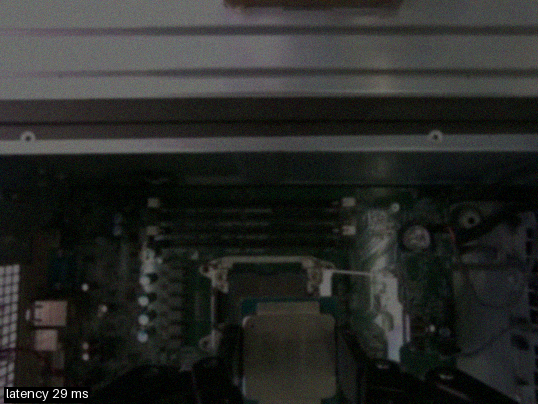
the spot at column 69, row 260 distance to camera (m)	0.25
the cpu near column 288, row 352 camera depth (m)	0.15
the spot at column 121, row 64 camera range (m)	0.29
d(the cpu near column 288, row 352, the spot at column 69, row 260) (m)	0.20
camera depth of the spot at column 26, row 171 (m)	0.18
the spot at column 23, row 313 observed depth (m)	0.22
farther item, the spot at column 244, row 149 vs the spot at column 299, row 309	spot at column 299, row 309
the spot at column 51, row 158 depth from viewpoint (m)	0.12
